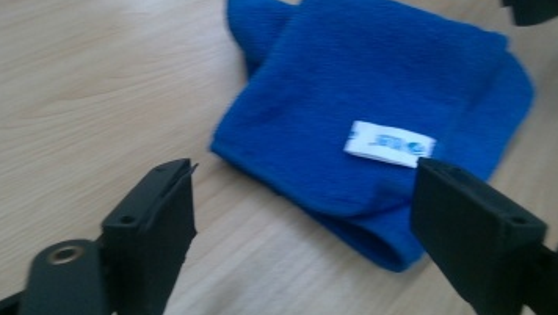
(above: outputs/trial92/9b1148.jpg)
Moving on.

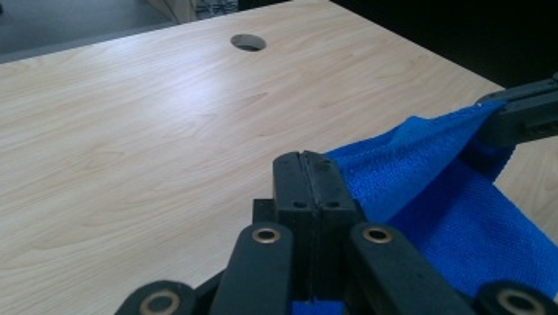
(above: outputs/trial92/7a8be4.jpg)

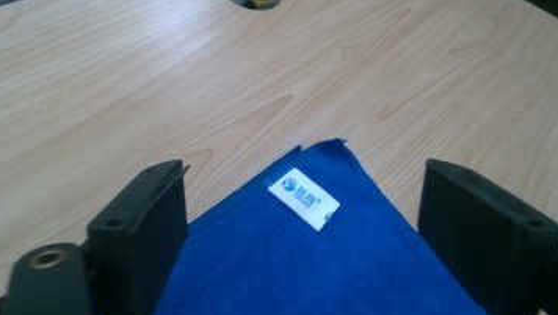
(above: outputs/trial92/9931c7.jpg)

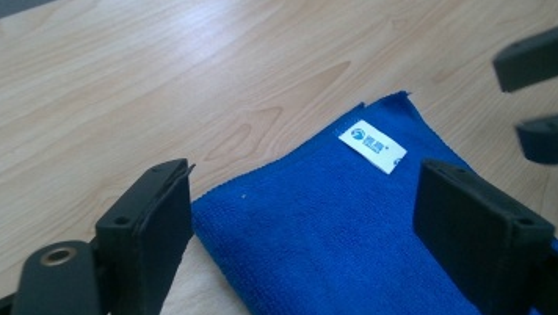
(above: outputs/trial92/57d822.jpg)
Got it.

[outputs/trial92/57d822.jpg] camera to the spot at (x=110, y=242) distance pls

Approx. 0.064 m.

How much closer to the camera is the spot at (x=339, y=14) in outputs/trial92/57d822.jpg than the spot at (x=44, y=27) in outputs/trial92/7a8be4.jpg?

1.181 m.

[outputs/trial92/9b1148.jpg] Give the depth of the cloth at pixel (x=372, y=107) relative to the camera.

Approx. 0.169 m.

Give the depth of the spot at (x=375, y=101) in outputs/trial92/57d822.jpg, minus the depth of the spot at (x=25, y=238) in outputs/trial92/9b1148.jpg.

0.089 m.

